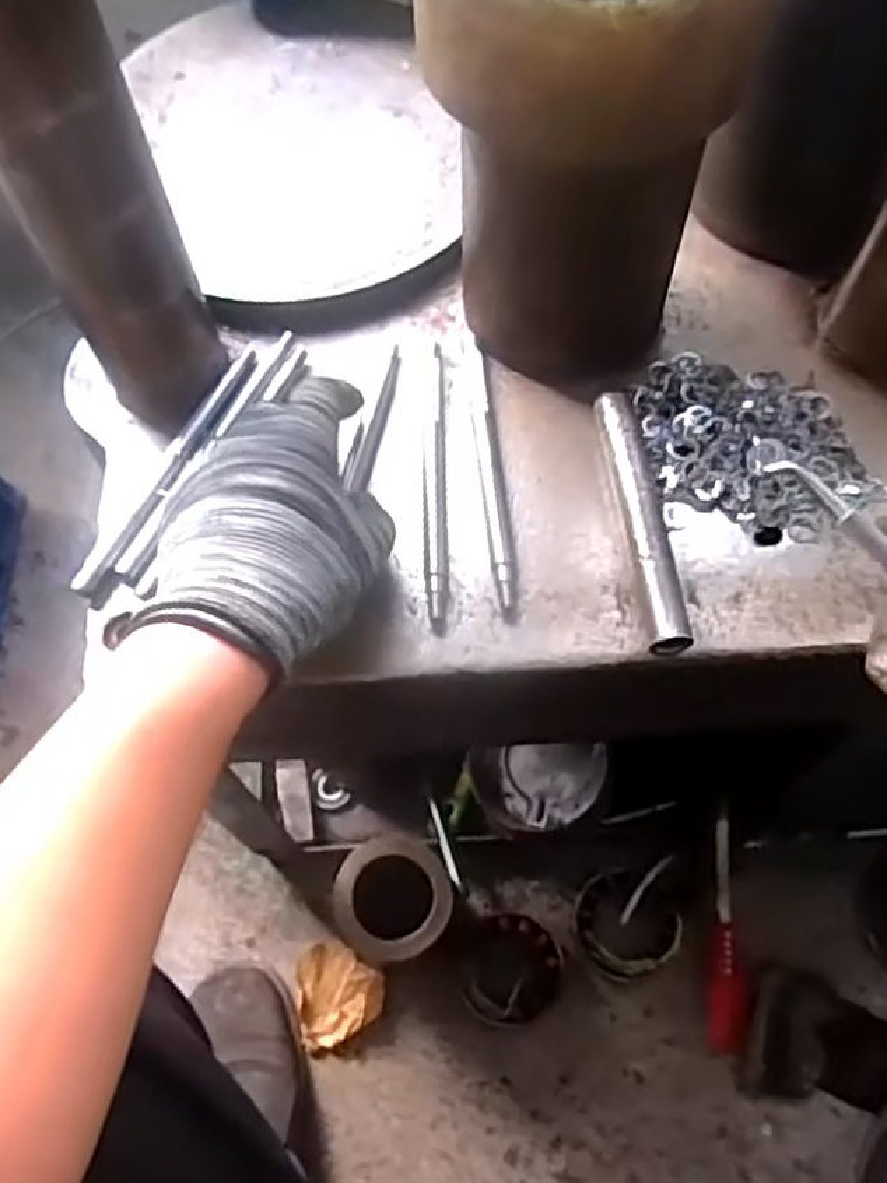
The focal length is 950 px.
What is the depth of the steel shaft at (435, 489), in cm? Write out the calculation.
Edge pixels: (437, 344), (435, 633)
Real size ≈ 15.0 cm
Size in the image = sqrt((437 - 435)^2 + (633 - 344)^2) = 289 px
Depth = focal length * real size / size in the image = 950 * 15.0 / 289 = 49.3 cm
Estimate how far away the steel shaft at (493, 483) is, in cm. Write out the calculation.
Edge pixels: (475, 348), (510, 620)
Real size ≈ 14.2 cm
Size in the image = sqrt((510 - 475)^2 + (620 - 348)^2) = 274 px
Depth = focal length * real size / size in the image = 950 * 14.2 / 274 = 49.2 cm
